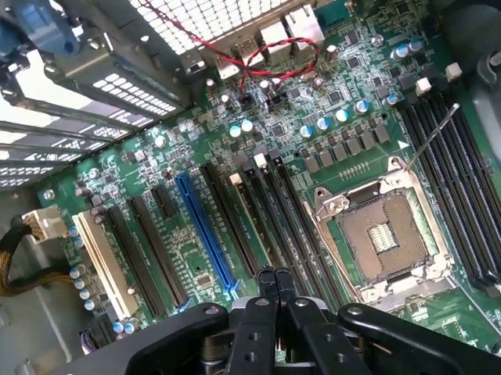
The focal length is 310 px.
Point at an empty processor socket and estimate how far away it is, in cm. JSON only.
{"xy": [383, 234], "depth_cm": 22.1}
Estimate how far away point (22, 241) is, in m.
0.222
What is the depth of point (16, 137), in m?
0.155
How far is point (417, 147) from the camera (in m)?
0.209
